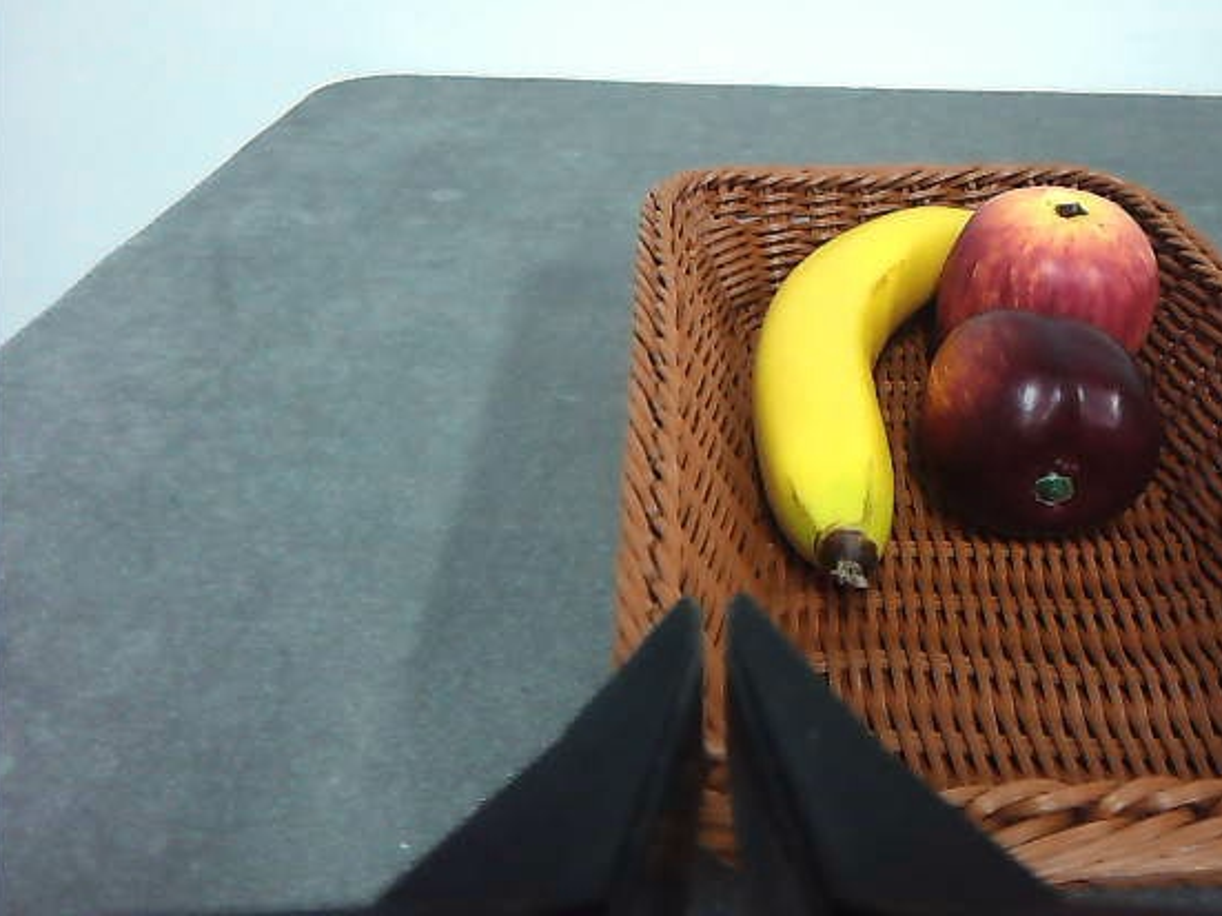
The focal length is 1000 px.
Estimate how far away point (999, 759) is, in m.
0.233
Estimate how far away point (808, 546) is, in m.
0.254
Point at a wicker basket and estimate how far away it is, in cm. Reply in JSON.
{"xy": [1165, 695], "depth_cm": 25.2}
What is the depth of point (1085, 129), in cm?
65.5
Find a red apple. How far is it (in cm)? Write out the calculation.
Position in the image: (1061, 251)
Endpoints: (952, 256), (1157, 275)
Span in pixels = sqrt((1157 - 952)^2 + (275 - 256)^2) = 206 px
Physical span: about 6.5 cm
Distance from the camera = focal length * physical span / span in pixels = 1000 * 6.5 / 206 = 31.6 cm
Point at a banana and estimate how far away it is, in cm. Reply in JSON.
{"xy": [819, 433], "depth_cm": 27.2}
